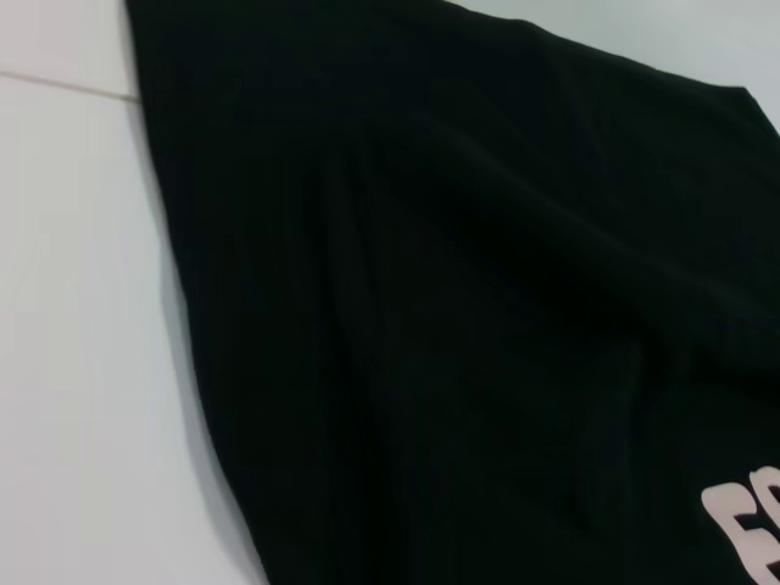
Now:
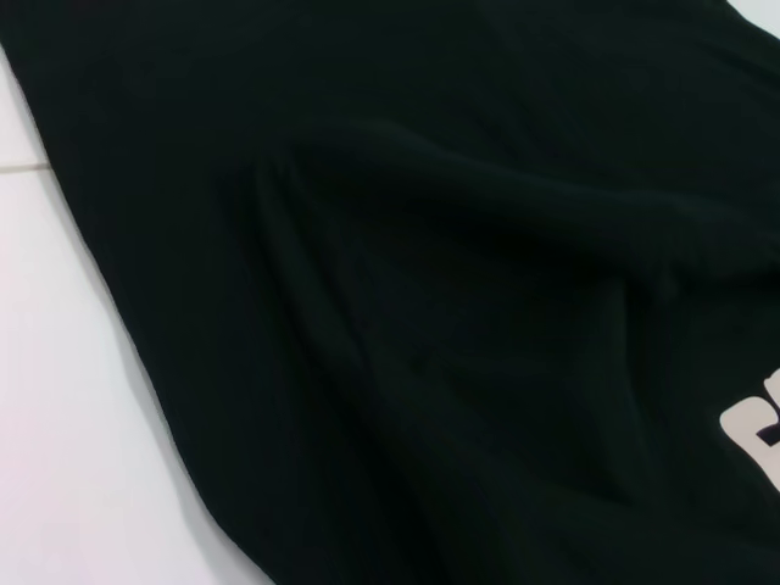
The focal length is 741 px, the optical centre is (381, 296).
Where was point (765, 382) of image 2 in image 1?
[751, 474]
